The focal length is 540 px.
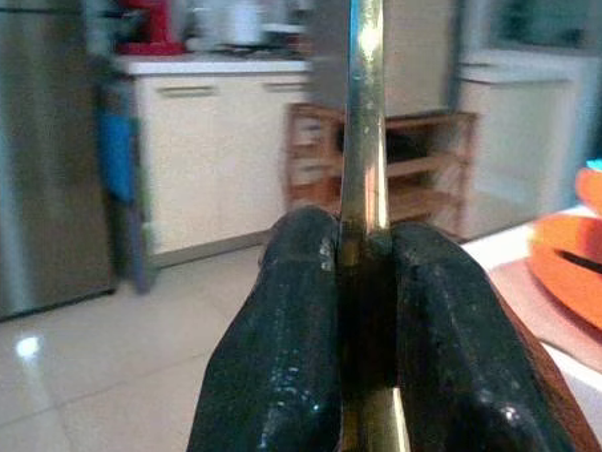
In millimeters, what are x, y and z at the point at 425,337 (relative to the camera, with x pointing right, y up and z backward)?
(16, -14, -68)

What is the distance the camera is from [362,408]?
0.270ft

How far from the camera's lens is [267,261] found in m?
0.080

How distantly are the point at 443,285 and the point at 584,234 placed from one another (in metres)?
0.367

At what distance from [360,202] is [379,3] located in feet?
0.130

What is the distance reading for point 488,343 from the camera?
62 mm

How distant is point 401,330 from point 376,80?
47 millimetres

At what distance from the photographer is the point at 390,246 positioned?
0.089 metres

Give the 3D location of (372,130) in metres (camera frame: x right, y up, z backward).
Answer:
(0.013, 0.017, -0.098)

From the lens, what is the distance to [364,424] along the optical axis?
82mm

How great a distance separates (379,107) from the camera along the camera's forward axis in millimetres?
99

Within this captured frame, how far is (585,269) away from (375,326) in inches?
12.34

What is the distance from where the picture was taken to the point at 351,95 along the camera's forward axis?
10.0cm

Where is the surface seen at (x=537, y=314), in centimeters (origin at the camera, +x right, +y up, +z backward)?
(13.6, -5.0, -30.7)

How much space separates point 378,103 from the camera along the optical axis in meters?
0.099

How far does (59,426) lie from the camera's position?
45.89 inches

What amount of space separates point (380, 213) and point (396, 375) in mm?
27
